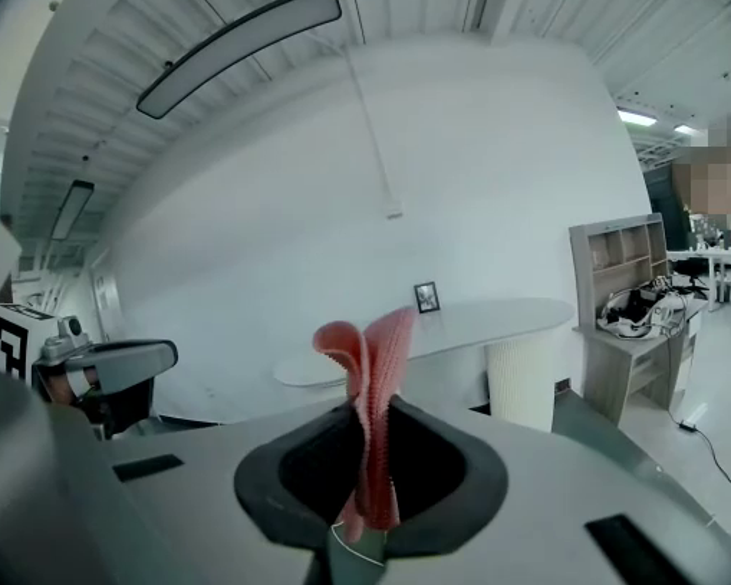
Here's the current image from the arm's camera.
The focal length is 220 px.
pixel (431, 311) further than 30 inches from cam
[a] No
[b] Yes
b
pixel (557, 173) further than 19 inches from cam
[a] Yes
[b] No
a
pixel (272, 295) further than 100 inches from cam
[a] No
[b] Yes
a
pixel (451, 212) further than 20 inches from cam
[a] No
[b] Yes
b
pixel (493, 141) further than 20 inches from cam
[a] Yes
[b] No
a
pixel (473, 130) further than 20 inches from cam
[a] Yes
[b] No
a
